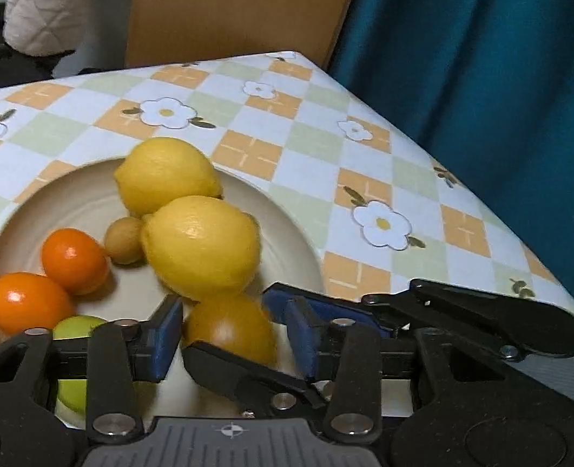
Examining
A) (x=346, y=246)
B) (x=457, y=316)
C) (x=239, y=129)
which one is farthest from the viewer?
(x=239, y=129)

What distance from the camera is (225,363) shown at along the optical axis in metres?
0.122

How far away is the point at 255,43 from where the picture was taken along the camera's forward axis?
560 millimetres

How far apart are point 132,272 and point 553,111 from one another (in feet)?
1.537

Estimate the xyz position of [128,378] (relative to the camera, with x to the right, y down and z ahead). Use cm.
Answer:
(-3.1, 3.0, 7.4)

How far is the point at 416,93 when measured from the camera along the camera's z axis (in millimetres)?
559

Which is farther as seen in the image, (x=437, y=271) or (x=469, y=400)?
(x=437, y=271)

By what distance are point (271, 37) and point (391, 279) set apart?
42.9 centimetres

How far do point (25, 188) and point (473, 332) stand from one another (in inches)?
11.29

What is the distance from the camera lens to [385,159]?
1.343 feet

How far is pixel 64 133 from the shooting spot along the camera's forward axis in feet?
0.972

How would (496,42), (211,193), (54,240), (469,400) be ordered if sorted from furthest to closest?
(496,42)
(211,193)
(54,240)
(469,400)

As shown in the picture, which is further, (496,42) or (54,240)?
(496,42)

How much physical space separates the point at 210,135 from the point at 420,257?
21.0 centimetres

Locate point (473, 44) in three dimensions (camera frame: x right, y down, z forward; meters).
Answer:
(0.258, -0.244, 0.459)

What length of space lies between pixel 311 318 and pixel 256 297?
0.118 meters

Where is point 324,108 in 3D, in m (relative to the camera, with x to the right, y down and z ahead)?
(0.045, -0.143, 0.451)

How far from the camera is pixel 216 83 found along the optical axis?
421 millimetres

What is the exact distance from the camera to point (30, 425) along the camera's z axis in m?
0.052

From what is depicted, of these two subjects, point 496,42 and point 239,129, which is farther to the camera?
point 496,42

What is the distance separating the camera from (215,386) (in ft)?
0.422

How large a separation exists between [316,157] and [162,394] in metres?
0.257

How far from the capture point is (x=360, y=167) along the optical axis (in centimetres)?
38.4
